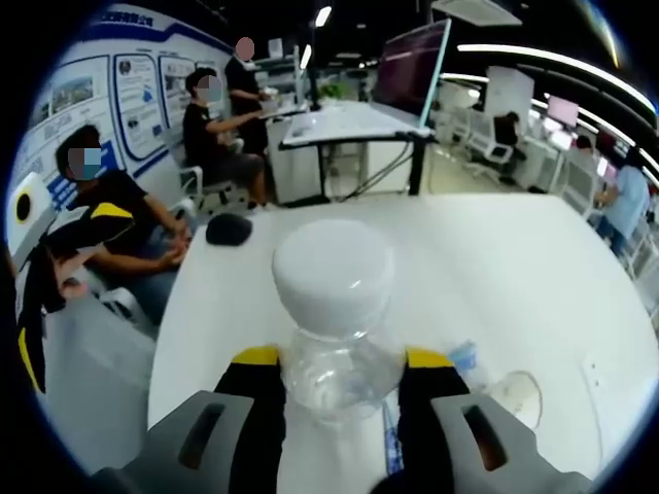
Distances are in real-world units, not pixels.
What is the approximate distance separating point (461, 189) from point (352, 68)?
410.3cm

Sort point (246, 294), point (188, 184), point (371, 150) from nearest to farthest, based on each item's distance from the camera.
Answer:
point (246, 294), point (188, 184), point (371, 150)

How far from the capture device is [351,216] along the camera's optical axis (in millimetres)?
389

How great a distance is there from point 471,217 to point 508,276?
0.520 ft

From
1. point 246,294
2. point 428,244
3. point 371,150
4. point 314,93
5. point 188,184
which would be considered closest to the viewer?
point 246,294

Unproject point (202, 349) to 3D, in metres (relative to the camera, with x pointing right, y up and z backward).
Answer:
(-0.164, -0.117, -0.203)

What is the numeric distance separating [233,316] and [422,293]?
0.24 m

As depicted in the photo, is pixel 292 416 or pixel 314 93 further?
pixel 314 93

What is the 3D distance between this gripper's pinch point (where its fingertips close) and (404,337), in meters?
0.12

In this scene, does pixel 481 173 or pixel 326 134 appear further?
pixel 481 173

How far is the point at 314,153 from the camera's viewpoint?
1.54 meters

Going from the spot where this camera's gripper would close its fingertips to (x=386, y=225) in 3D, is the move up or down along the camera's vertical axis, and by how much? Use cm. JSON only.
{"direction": "up", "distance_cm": 9.8}

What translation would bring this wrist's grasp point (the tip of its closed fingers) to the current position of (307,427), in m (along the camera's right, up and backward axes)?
(-0.041, -0.106, -0.022)

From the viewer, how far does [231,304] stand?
254mm

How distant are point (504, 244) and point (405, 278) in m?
0.23

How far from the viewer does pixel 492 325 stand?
0.702ft

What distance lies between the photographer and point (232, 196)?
174.7 centimetres

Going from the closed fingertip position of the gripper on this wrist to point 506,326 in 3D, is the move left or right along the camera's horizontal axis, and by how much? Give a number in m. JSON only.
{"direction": "right", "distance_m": 0.202}

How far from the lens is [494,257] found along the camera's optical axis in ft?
0.98

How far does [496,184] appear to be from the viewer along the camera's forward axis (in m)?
2.35

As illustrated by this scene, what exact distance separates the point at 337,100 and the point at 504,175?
2.45 meters

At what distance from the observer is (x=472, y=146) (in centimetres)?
243.5

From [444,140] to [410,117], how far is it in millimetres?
4007

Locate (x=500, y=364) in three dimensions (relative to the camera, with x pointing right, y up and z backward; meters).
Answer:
(0.184, -0.130, -0.174)

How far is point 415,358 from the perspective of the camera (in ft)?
0.30

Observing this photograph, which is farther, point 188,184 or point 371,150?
point 371,150

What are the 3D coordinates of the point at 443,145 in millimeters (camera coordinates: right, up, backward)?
(1903, 1954, -3381)
